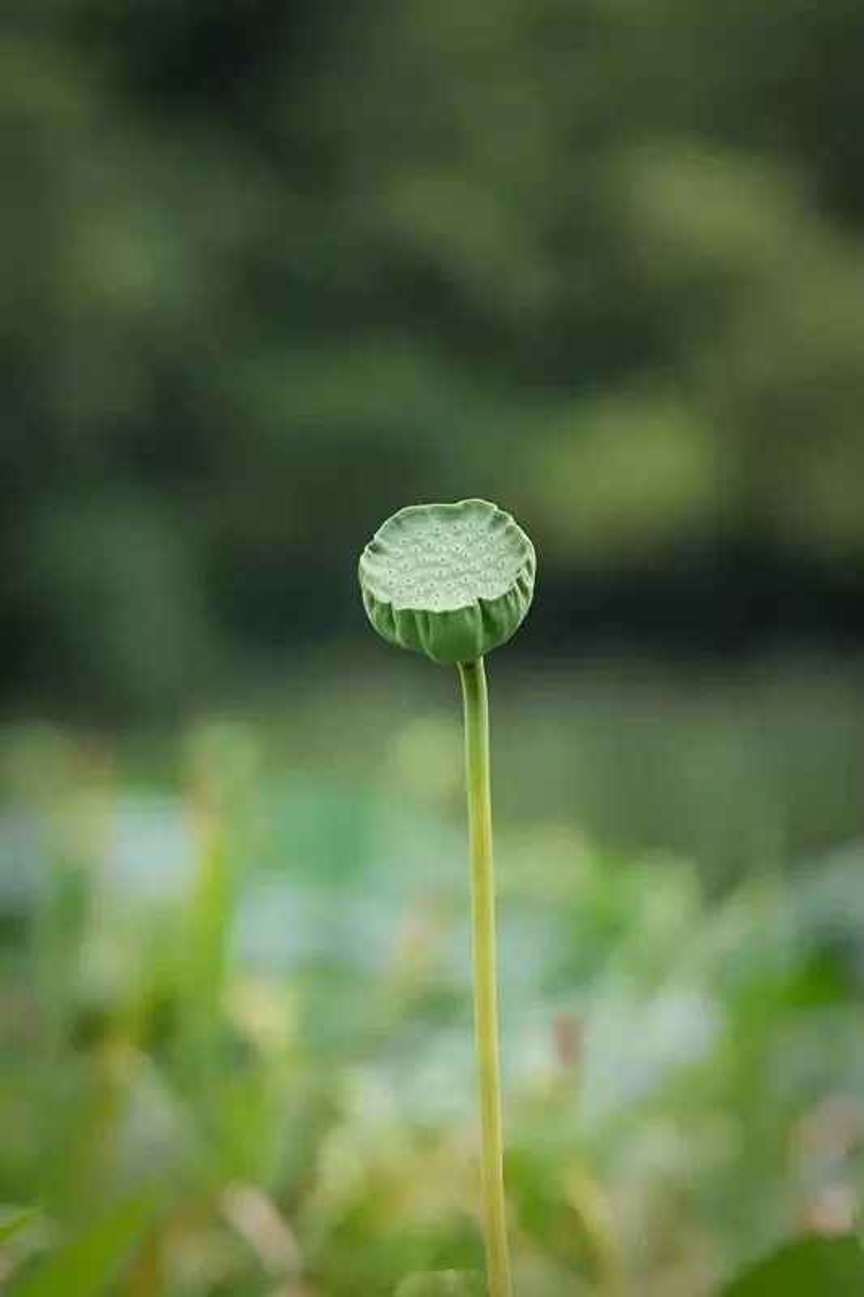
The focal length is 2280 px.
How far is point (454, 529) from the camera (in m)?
1.294
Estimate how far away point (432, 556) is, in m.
1.268
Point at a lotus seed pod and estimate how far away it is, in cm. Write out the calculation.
Position in the image: (448, 579)
Edges: (363, 592), (535, 566)
Span in pixels = √((535 - 363)² + (592 - 566)²) = 174 px
Physical span ≈ 9.5 cm
Depth = focal length × physical span / span in pixels = 2280 × 9.5 / 174 = 124.5 cm
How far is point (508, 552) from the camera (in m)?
1.262
